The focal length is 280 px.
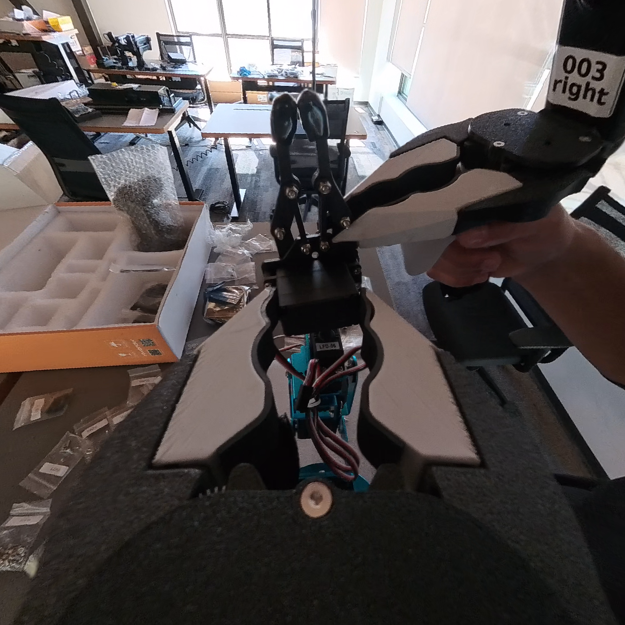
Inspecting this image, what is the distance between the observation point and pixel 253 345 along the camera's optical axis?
0.310 ft

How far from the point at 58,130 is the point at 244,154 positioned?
227.4 centimetres

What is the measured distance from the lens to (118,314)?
438 mm

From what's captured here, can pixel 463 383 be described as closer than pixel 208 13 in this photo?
Yes

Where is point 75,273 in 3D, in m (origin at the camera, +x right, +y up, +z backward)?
(-0.375, 0.061, -0.462)

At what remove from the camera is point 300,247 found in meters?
0.150

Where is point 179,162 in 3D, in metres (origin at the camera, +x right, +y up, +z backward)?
(-1.141, 1.295, -2.505)

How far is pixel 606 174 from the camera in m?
1.399

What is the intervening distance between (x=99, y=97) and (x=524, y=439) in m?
3.277

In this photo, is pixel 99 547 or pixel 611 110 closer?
pixel 99 547

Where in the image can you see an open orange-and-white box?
(173, 294)

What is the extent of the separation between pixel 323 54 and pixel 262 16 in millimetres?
1062

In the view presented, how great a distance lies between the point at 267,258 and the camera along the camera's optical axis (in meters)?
0.606

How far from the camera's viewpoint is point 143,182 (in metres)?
0.529

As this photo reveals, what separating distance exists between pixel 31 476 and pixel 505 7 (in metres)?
3.384

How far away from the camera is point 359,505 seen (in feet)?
0.164

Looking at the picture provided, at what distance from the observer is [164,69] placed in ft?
10.795

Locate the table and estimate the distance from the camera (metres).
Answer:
(100, 385), 0.410 metres

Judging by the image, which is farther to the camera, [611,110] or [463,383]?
[611,110]
